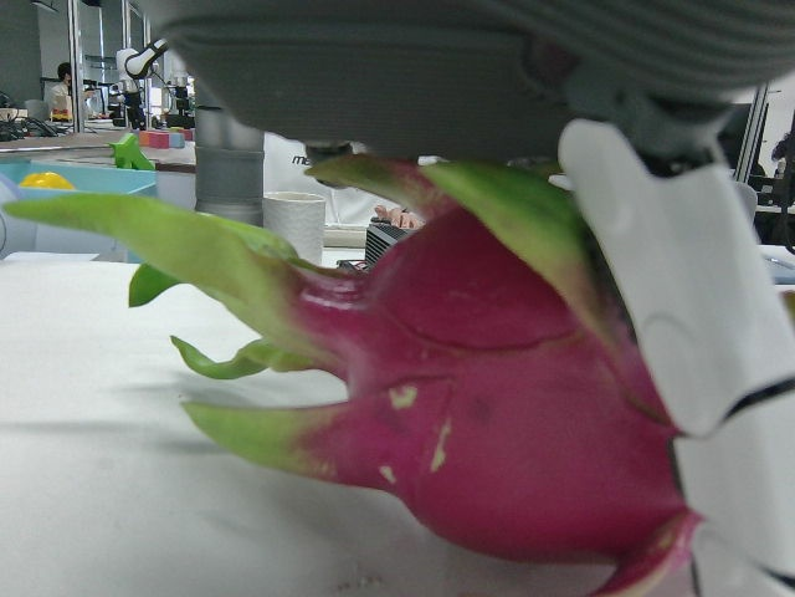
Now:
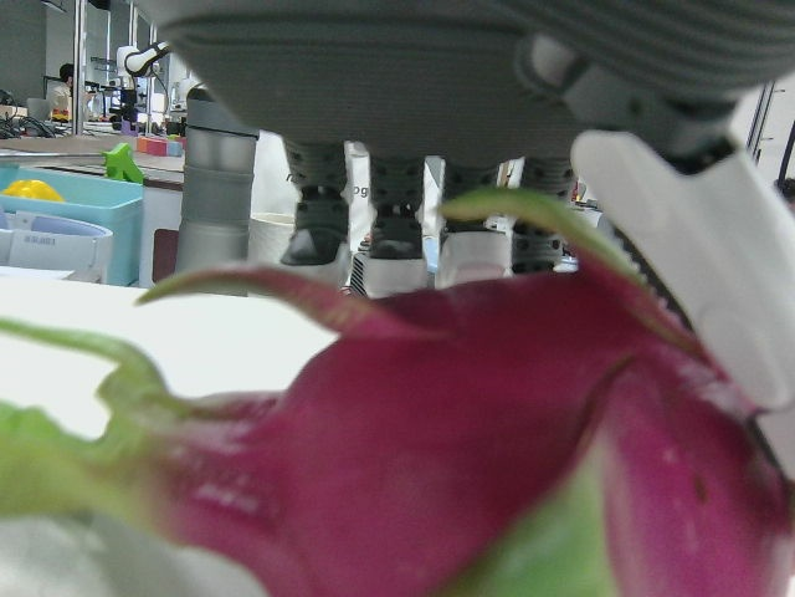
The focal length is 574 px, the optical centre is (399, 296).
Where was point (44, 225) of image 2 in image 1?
hidden
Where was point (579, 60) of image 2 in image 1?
on the gripper
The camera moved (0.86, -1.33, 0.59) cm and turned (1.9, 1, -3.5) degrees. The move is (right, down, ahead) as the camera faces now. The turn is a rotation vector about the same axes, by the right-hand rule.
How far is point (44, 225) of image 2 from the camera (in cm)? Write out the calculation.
In image 1: hidden, so can't triangulate
Depth ≈ 54.3 cm
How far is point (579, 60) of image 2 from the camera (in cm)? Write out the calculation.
In image 1: it moves with the camera, so can't triangulate
Depth ≈ 7.0 cm
